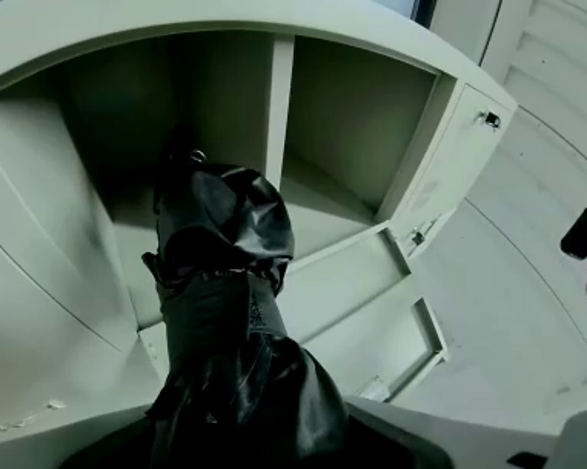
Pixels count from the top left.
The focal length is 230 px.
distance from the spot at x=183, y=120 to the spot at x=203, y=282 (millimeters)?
457 mm.
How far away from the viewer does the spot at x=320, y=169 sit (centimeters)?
51.2 cm.
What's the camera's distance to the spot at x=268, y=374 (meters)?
0.085 m.
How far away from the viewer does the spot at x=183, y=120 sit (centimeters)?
44.0 cm.
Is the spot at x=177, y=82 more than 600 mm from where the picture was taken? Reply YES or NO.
NO.
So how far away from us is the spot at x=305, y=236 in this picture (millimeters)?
363 mm.
